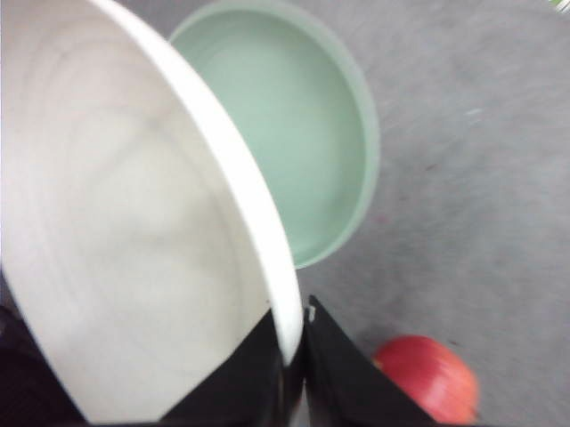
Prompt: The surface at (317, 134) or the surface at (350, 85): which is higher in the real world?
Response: The surface at (350, 85).

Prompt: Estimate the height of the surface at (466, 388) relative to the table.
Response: 2.5 inches.

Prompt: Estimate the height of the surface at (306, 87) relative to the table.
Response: 5.7 inches.

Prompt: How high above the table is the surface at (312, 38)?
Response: 7.1 inches.

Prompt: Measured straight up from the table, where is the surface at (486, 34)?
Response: 0.0 inches.

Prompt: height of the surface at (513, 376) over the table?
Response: 0.0 inches.

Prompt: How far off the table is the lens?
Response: 14.5 inches.

